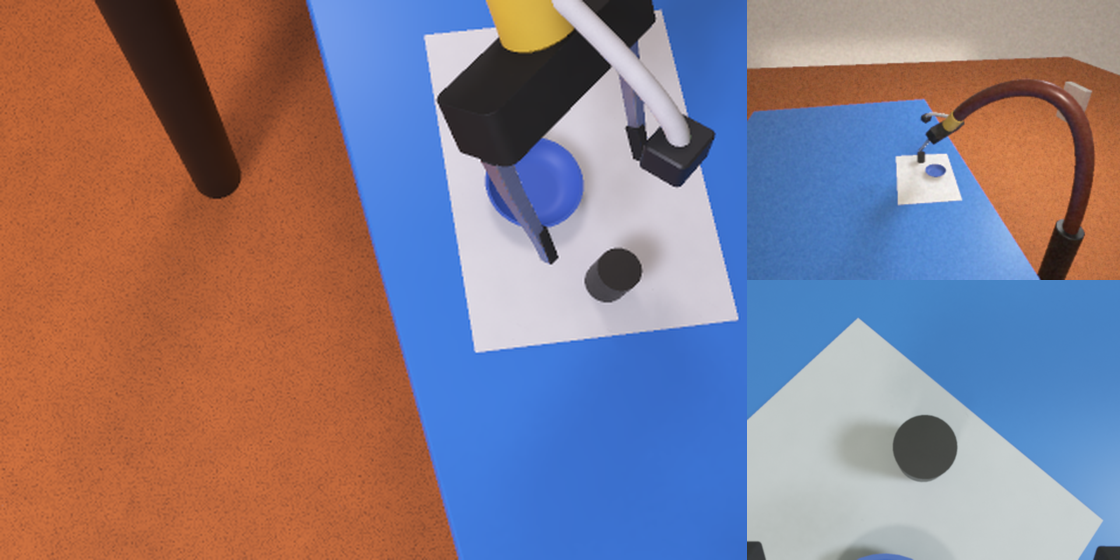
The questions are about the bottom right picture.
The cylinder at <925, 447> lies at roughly 17.3 centimeters from the camera.
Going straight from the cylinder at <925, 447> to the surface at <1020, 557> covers 10.4 centimeters.
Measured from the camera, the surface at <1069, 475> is 21.9 centimeters away.
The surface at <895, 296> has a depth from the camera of 24.6 centimeters.
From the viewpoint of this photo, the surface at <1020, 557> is 20.2 centimeters away.
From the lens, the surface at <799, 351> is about 22.9 centimeters away.
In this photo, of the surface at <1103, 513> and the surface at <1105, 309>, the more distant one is the surface at <1105, 309>.
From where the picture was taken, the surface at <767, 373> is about 22.3 centimeters away.
